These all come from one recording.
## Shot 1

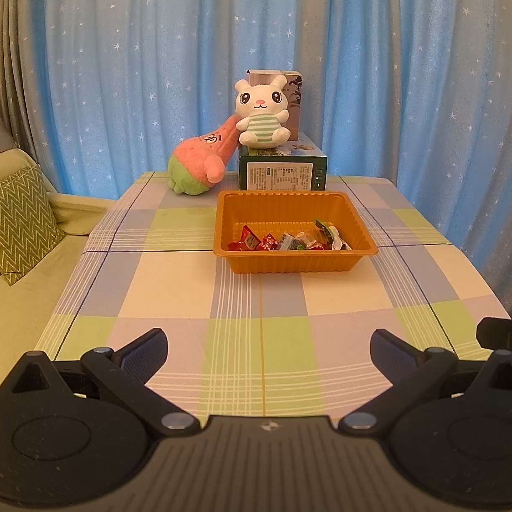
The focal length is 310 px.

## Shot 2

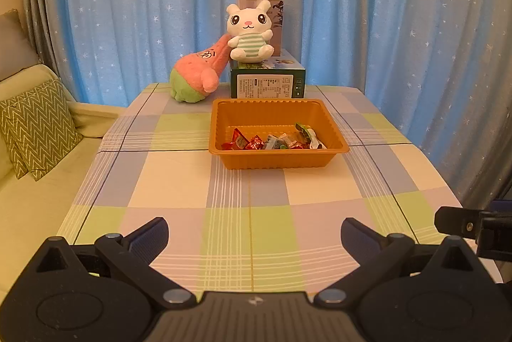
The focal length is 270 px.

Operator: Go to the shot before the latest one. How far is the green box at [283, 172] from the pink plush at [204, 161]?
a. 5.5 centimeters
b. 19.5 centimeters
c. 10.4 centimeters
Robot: b
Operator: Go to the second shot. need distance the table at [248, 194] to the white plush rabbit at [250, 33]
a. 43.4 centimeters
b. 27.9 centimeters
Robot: a
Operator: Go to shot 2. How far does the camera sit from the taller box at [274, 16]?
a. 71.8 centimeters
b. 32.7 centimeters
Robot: a
